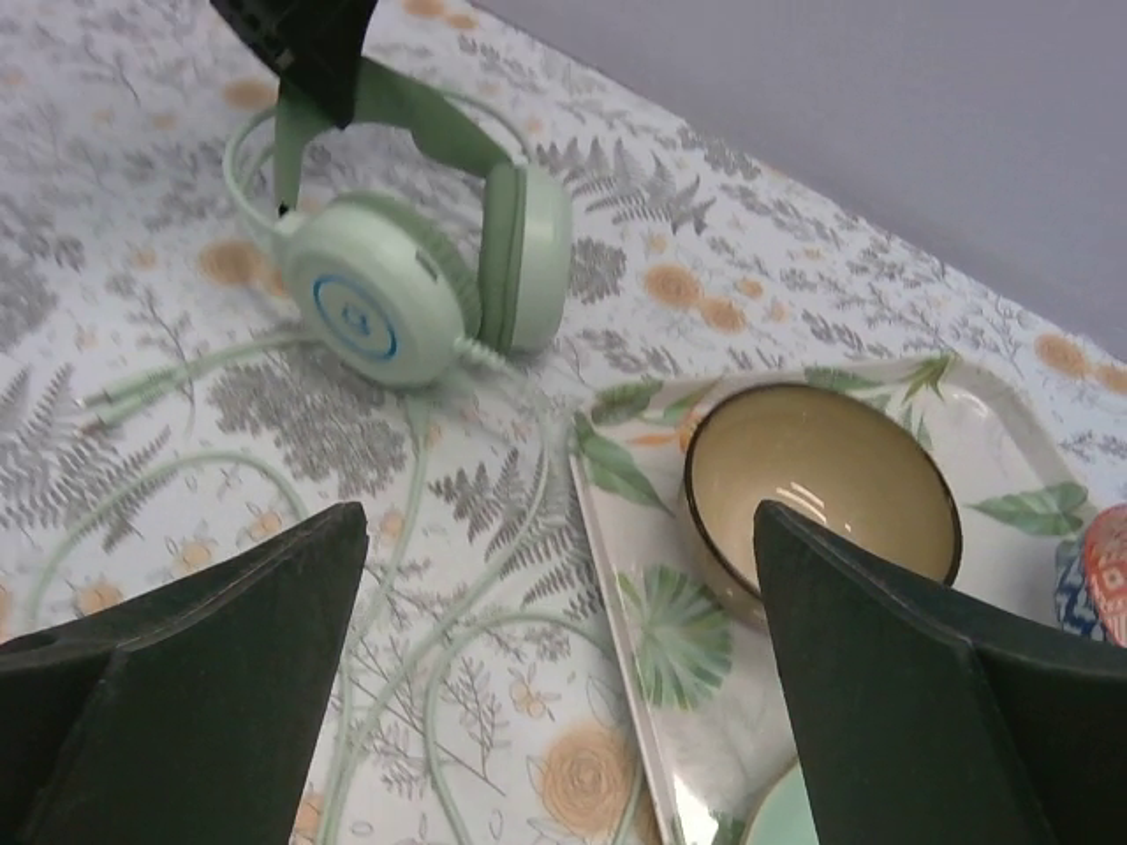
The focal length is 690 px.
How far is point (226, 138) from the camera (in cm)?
49.9
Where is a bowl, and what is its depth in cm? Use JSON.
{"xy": [807, 448], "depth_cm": 36.3}
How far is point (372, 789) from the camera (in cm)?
29.1
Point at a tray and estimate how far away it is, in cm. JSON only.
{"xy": [698, 669], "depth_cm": 33.2}
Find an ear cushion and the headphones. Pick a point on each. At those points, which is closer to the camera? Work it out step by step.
Ear cushion: pixel (502, 227), depth ≈ 35.5 cm
Headphones: pixel (381, 286), depth ≈ 31.5 cm
Comparison: 31.5 < 35.5
Answer: headphones
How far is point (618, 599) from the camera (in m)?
0.345
